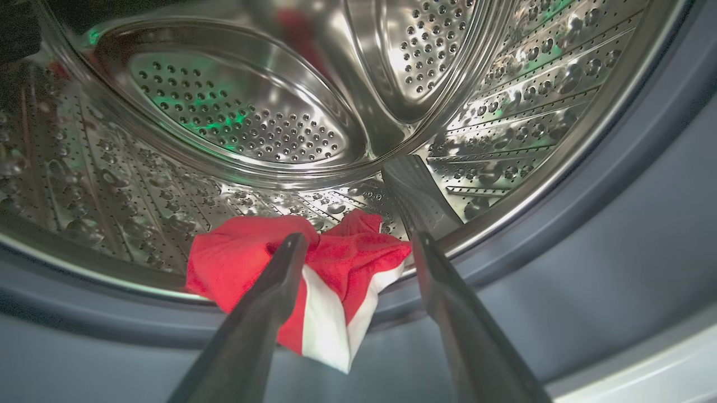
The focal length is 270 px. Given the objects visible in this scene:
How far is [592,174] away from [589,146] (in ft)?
0.048

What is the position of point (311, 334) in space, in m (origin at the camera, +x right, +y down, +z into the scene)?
(-0.021, 0.054, 0.122)

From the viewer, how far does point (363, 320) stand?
0.463 feet

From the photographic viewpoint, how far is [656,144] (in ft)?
0.355

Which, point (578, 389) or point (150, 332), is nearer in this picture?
point (578, 389)

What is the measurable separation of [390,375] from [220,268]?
0.095 m

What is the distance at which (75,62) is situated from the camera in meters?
0.264

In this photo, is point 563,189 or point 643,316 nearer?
point 643,316

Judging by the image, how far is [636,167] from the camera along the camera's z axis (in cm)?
11.4

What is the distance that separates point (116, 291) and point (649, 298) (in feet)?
0.785

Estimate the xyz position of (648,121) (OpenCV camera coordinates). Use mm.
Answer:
(123, -40, 110)

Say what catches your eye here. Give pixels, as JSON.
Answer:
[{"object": "grey ring", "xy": [617, 224]}, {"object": "drum", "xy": [240, 122]}]

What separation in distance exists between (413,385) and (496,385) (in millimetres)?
82

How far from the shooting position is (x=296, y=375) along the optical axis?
138 millimetres

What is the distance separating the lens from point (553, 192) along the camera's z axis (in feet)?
0.456

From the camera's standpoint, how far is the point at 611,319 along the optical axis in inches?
4.14

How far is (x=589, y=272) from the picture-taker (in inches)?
4.61
